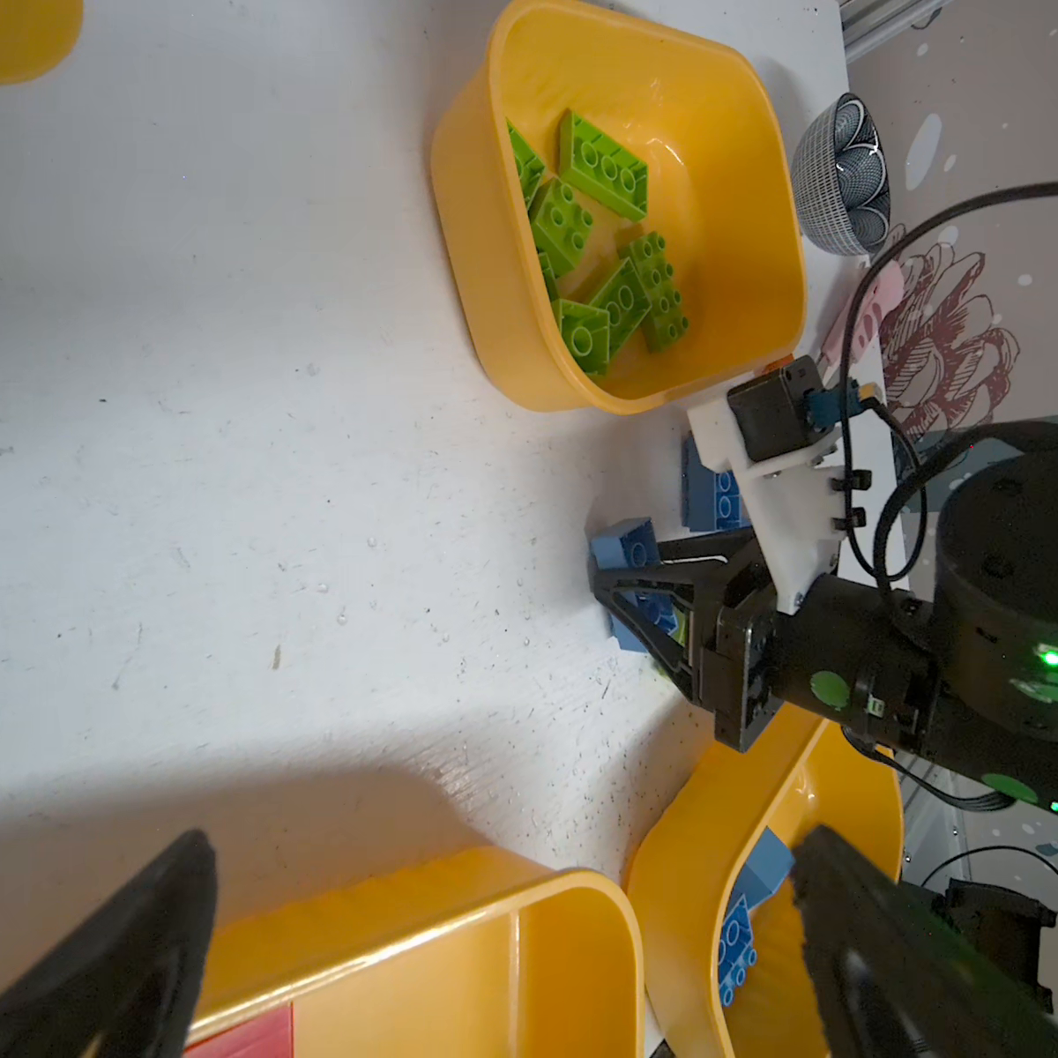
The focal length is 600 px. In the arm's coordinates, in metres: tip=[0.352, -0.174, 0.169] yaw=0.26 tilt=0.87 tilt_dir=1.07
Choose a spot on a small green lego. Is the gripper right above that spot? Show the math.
Small green lego: at (581, 321)
Spot straight below the gripper: (223, 712)
Offset right in the image ≈ 0.145 m
Offset up in the image ≈ 0.162 m
Image right, in the arm's axes = (cos(yaw), sin(yaw)) = (cos(0.26), sin(0.26)) = (0.966, 0.257)
Image up, in the arm's axes = (-sin(yaw), cos(yaw)) = (-0.257, 0.966)
Move = offset right × image right + offset up × image up = 0.145 × (0.966, 0.257) + 0.162 × (-0.257, 0.966) = (0.098, 0.194) m
Target = tip + move = (0.352, -0.174) + (0.098, 0.194) = (0.450, 0.020) m
Length of the move = √(0.098² + 0.194²) = 0.217 m
Lined up (within 0.02 m)? 0.217 ≥ 0.02, so no
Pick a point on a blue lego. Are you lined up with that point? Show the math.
Blue lego: at (716, 512)
Spot straight below the gripper: (223, 712)
Offset right in the image ≈ 0.285 m
Offset up in the image ≈ 0.086 m
Image right, in the arm's axes = (cos(yaw), sin(yaw)) = (cos(0.26), sin(0.26)) = (0.966, 0.257)
Image up, in the arm's axes = (-sin(yaw), cos(yaw)) = (-0.257, 0.966)
Move = offset right × image right + offset up × image up = 0.285 × (0.966, 0.257) + 0.086 × (-0.257, 0.966) = (0.253, 0.156) m
Target = tip + move = (0.352, -0.174) + (0.253, 0.156) = (0.605, -0.018) m
Length of the move = √(0.253² + 0.156²) = 0.297 m
Lined up (within 0.02 m)? 0.297 ≥ 0.02, so no
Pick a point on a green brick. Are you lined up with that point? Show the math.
Green brick: at (605, 170)
Spot straight below the gripper: (223, 712)
Offset right in the image ≈ 0.187 m
Offset up in the image ≈ 0.265 m
Image right, in the arm's axes = (cos(yaw), sin(yaw)) = (cos(0.26), sin(0.26)) = (0.966, 0.257)
Image up, in the arm's axes = (-sin(yaw), cos(yaw)) = (-0.257, 0.966)
Move = offset right × image right + offset up × image up = 0.187 × (0.966, 0.257) + 0.265 × (-0.257, 0.966) = (0.113, 0.304) m
Target = tip + move = (0.352, -0.174) + (0.113, 0.304) = (0.465, 0.130) m
Length of the move = √(0.113² + 0.304²) = 0.324 m
Lined up (within 0.02 m)? 0.324 ≥ 0.02, so no
